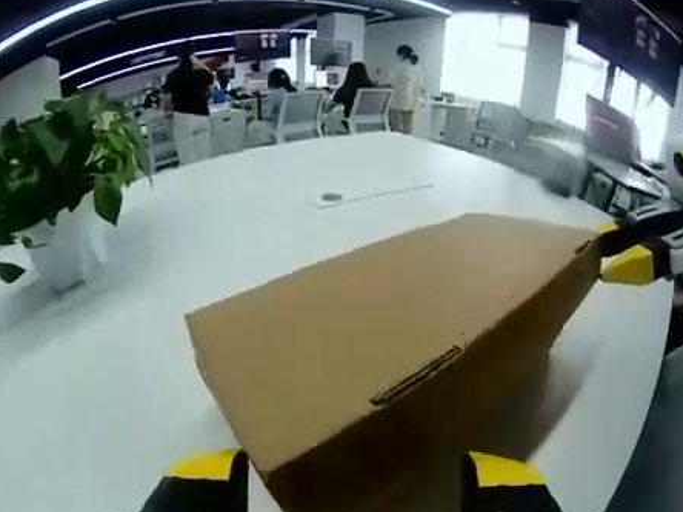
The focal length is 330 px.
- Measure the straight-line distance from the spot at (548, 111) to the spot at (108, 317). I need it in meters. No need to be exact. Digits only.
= 4.9
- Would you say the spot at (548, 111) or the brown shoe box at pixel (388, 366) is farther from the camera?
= spot at (548, 111)
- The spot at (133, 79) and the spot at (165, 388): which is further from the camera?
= spot at (133, 79)
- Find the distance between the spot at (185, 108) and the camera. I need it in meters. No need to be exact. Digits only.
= 2.3
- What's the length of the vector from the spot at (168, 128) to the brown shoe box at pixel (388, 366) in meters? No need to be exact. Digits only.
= 3.1
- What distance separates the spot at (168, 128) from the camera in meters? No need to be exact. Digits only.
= 2.4
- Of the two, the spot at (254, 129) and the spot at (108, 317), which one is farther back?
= spot at (254, 129)
